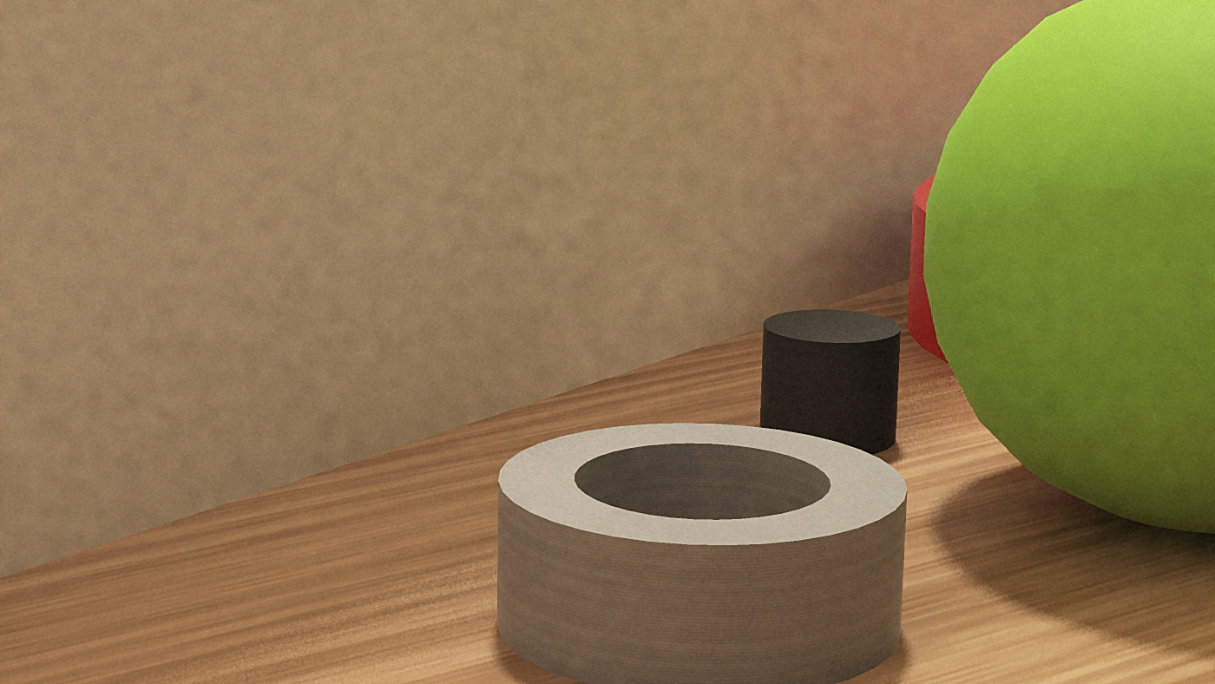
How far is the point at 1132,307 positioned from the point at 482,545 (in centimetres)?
9.3

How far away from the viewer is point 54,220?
1.158 feet

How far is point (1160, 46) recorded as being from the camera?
1.162ft

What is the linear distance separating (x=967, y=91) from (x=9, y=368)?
247 mm

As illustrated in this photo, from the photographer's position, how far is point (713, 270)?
478 mm

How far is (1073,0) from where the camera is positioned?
1.872 ft

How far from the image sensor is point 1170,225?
1.129 feet

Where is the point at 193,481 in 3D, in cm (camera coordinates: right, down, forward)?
(-5.8, 2.0, 38.2)

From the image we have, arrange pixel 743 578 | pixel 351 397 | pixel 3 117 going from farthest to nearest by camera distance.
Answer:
pixel 351 397 > pixel 3 117 > pixel 743 578

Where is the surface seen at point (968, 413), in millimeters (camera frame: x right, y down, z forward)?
(59, 12, 441)

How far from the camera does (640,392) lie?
17.69 inches

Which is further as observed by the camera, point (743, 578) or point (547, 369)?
point (547, 369)

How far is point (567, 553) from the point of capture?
321 millimetres

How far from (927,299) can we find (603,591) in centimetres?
17.3

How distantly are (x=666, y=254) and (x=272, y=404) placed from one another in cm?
9.7

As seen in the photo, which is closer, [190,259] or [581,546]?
[581,546]

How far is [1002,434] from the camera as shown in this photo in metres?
0.38

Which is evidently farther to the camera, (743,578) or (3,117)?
(3,117)

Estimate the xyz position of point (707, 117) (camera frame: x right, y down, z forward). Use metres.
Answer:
(0.017, -0.039, 0.469)

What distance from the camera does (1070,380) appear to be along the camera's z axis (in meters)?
0.36

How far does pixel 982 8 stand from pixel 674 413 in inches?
5.66

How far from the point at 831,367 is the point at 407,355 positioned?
0.07 m

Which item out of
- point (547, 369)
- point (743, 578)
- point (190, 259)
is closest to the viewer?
point (743, 578)
